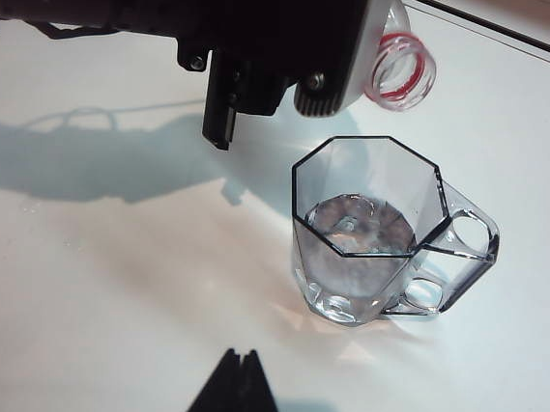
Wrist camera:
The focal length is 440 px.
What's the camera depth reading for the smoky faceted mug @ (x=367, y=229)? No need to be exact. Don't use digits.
Twelve inches

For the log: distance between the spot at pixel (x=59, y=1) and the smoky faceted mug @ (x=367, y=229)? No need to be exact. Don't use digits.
Nine inches

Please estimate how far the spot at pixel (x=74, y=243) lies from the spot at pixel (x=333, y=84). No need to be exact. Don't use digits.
Nine inches

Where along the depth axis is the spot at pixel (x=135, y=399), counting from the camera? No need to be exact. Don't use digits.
Ten inches

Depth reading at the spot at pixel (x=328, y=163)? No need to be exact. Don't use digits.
Ten inches

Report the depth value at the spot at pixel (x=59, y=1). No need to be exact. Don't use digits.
Seven inches

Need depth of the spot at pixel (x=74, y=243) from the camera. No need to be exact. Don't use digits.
Thirteen inches

